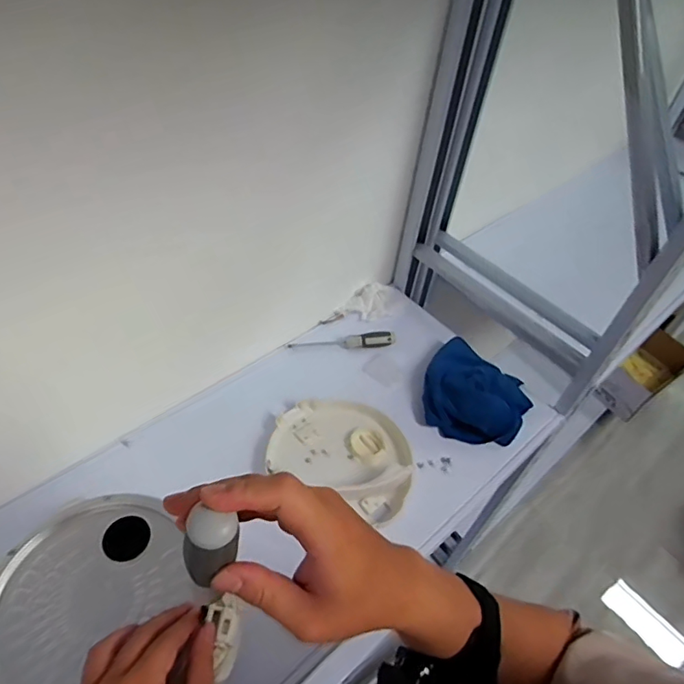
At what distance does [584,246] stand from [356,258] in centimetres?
38.4

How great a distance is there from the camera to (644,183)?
635mm

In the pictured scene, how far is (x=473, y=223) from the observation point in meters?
0.964

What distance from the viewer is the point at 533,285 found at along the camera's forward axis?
35.67 inches

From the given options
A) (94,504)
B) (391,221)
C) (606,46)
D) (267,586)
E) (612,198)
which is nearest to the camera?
(267,586)

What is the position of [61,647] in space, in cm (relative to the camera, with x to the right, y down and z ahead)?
(-23.2, 25.2, 42.5)

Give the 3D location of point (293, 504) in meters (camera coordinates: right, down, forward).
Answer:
(-0.026, 0.087, 0.276)

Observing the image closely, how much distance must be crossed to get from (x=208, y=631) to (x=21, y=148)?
2.074 feet

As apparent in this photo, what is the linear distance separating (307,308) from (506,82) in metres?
0.492

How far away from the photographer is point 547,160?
780 mm

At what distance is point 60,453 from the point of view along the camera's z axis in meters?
0.769

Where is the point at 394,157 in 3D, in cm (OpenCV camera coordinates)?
(8.8, -30.6, 85.5)

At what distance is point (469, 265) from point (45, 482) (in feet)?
2.621

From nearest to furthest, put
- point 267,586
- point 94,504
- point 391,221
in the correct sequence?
point 267,586 < point 94,504 < point 391,221

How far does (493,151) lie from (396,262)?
265 millimetres

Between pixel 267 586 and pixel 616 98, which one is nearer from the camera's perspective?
pixel 267 586

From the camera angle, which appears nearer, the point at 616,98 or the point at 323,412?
the point at 616,98

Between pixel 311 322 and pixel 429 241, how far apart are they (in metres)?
0.277

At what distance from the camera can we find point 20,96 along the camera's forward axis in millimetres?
654

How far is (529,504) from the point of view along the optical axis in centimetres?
220.3

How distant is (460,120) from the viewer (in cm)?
81.5

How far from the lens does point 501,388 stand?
2.786 ft
